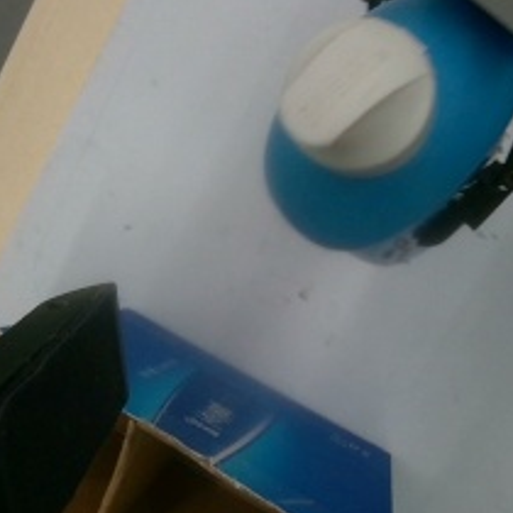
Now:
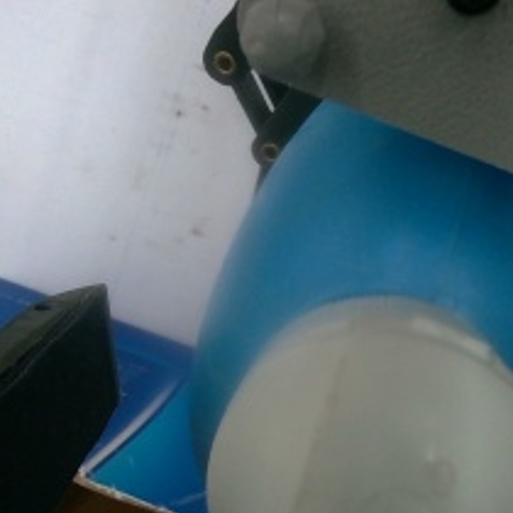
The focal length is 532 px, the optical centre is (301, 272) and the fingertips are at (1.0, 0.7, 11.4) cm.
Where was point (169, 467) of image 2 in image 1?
[275, 476]
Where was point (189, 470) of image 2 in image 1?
[290, 481]
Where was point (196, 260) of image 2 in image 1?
[299, 319]
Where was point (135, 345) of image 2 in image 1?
[241, 384]
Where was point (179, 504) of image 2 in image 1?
[284, 503]
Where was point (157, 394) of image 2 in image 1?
[260, 420]
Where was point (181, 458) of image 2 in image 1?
[285, 469]
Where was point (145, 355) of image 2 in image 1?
[249, 393]
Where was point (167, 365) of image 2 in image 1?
[268, 403]
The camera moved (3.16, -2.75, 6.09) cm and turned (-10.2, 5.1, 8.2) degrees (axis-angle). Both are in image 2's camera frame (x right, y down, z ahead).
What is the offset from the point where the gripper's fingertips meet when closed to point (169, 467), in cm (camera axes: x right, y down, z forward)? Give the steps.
Match in image 1: (275, 476)
Lens distortion: small
With the camera's turn undone = (275, 476) rotated by (10.2, -5.1, -8.2) degrees = (251, 379)
Shift in y = 379 - 467 = -88 px
Pixels from centre = 379 - 272 = 107 px
Depth = (focal length · move down - pixels from centre · move ahead) / shift = (532 · (-2.75) - 107 · 6.09) / (-88) = (-1463 - 651.63) / (-88) = -2114.63 / (-88) = 24.0 cm
Right of the camera = (x - centre x) · depth / focal length = (169 - 301) · 24.0 / 532 = -6.0 cm
Down from the camera = (y - centre y) · depth / focal length = (467 - 272) · 24.0 / 532 = 8.8 cm
From the fingertips = (right, down, depth) - fingertips = (-6.0, 8.8, 24.0) - (1.0, 0.7, 11.4) = (-7.0, 8.1, 12.6) cm
Between the fingers? no
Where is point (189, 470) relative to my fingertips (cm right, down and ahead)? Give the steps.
Match in image 1: (290, 481)
Lens distortion: small
With the camera's turn undone = (290, 481) rotated by (10.2, -5.1, -8.2) degrees = (266, 381)
Shift in y = 381 - 470 = -89 px
Pixels from centre = 381 - 272 = 109 px
Depth = (focal length · move down - pixels from centre · move ahead) / shift = (532 · (-2.75) - 109 · 6.09) / (-89) = (-1463 - 663.81) / (-89) = -2126.81 / (-89) = 23.9 cm
Right of the camera = (x - centre x) · depth / focal length = (189 - 301) · 23.9 / 532 = -5.0 cm
Down from the camera = (y - centre y) · depth / focal length = (470 - 272) · 23.9 / 532 = 8.9 cm
From the fingertips = (right, down, depth) - fingertips = (-5.0, 8.9, 23.9) - (1.0, 0.7, 11.4) = (-6.0, 8.2, 12.5) cm
Between the fingers? no
